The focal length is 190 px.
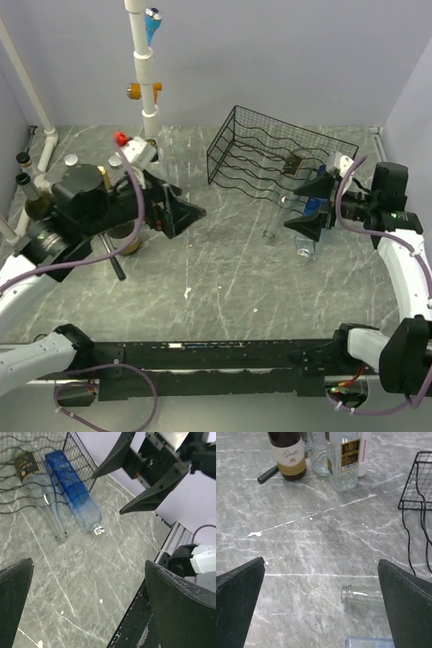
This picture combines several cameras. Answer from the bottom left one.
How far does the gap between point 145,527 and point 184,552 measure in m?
0.219

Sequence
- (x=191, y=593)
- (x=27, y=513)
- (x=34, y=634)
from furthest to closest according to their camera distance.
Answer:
(x=27, y=513) > (x=34, y=634) > (x=191, y=593)

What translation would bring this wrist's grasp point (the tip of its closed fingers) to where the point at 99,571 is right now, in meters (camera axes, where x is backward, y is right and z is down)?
(-0.399, -0.009, 0.071)

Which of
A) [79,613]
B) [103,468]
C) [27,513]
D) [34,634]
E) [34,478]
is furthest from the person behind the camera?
[27,513]

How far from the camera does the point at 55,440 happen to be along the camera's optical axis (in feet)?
2.329

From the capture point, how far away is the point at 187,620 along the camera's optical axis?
0.268 feet

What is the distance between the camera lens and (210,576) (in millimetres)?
744

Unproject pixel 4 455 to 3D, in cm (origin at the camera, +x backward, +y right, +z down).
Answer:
(-59.1, -32.9, -26.8)

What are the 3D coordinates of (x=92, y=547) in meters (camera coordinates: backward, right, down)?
(-0.576, -0.048, 0.021)

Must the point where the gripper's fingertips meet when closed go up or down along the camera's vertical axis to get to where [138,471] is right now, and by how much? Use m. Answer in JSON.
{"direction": "up", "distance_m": 0.153}

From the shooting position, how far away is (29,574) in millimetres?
139

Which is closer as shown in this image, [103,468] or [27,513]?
[103,468]

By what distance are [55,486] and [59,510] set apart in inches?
3.25

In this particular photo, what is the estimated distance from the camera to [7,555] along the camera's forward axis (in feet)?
1.495

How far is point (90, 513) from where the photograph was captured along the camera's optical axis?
0.533m

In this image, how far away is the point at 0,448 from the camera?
0.599m

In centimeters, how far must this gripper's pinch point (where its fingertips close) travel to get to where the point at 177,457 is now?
26.0

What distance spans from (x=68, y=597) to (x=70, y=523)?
22.3 cm

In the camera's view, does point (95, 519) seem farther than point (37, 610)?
Yes

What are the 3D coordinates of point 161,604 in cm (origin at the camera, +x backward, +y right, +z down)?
(-11.2, 3.0, 3.7)

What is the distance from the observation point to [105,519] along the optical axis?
65.4 cm

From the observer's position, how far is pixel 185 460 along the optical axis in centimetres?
37.6

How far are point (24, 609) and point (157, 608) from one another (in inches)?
15.11

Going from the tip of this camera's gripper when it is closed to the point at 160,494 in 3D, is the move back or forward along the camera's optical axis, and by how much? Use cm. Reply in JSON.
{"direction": "forward", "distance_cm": 19.4}

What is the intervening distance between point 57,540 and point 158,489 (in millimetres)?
318

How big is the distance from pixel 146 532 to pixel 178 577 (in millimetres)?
612

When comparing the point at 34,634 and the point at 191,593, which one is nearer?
the point at 191,593
